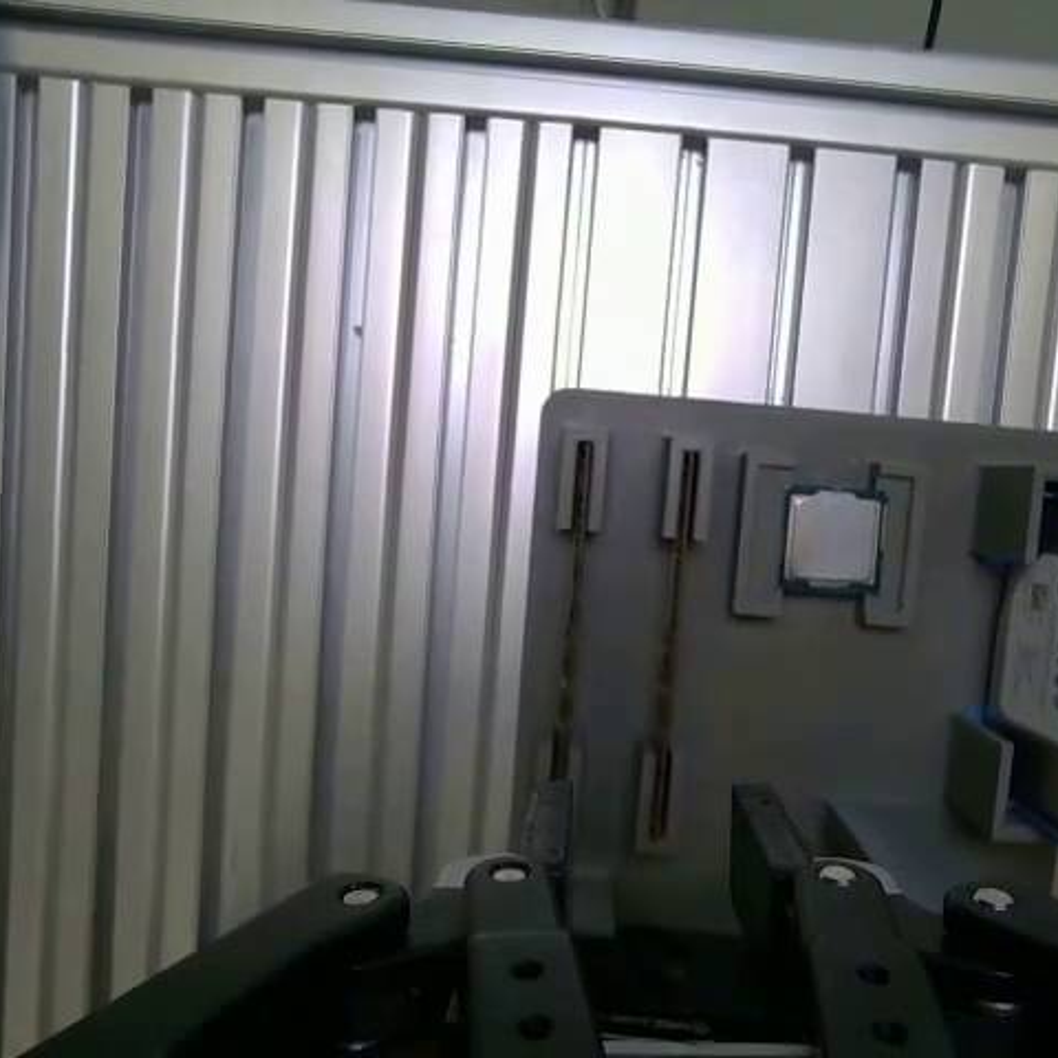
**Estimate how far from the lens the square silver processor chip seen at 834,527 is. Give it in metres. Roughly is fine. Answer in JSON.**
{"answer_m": 0.30}

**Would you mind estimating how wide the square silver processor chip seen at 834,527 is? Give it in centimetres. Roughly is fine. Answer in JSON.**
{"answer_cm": 3}

